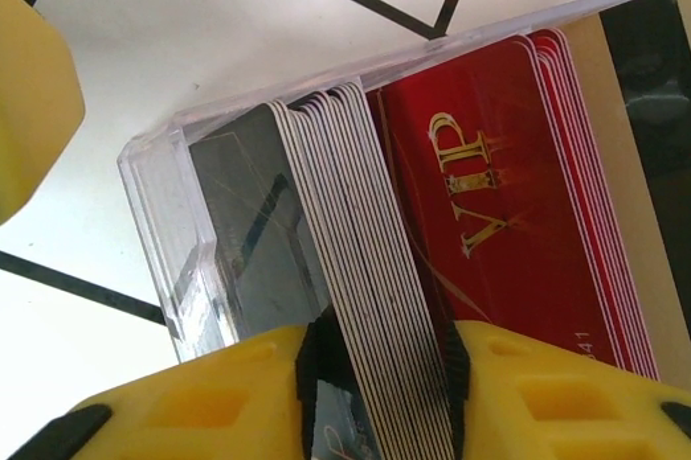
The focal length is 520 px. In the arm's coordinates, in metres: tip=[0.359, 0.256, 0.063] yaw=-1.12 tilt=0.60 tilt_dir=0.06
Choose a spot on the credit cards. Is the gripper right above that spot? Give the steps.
Credit cards: at (346, 220)
Going straight down, the gripper lands at: (381, 351)
Gap right in the image ≈ -0.006 m
Gap up in the image ≈ 0.024 m
Image right, in the arm's axes = (cos(yaw), sin(yaw)) = (cos(-1.12), sin(-1.12)) = (0.436, -0.900)
Image up, in the arm's axes = (-sin(yaw), cos(yaw)) = (0.900, 0.436)
Move = gap right × image right + gap up × image up = -0.006 × (0.436, -0.900) + 0.024 × (0.900, 0.436) = (0.019, 0.016) m
Goal = tip + move = (0.359, 0.256) + (0.019, 0.016) = (0.378, 0.272) m
Distance to move = √(0.019² + 0.016²) = 0.025 m
Lined up (within 0.02 m)? 0.025 ≥ 0.02, so no
